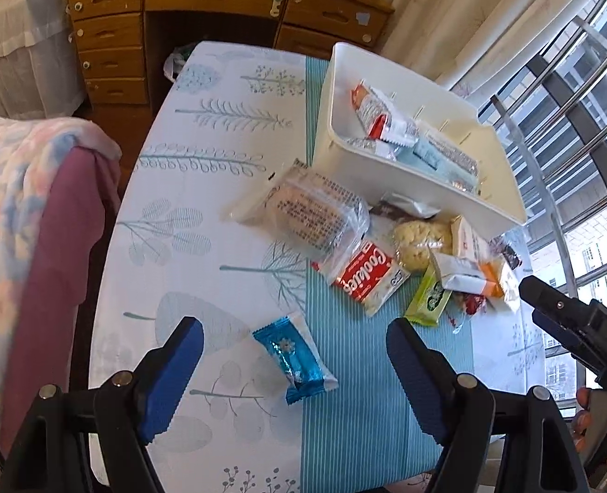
Is the white bin located at column 391, row 174 less than 60 cm from the camera?
A: No
B: Yes
Answer:
B
So how far is the blue packet located at column 294, row 360 from the white bin located at column 391, row 174?
A: 45.9 cm
B: 20.4 cm
C: 68.8 cm
D: 30.6 cm
Answer:
B
Need depth of the blue packet located at column 294, row 360 from the camera.
A: 63.4 cm
B: 38.2 cm
C: 23.0 cm
Answer:
C
Find the distance between point column 66, row 349 and the camera.
A: 155.4 cm
B: 42.3 cm
C: 81.1 cm
Answer:
B
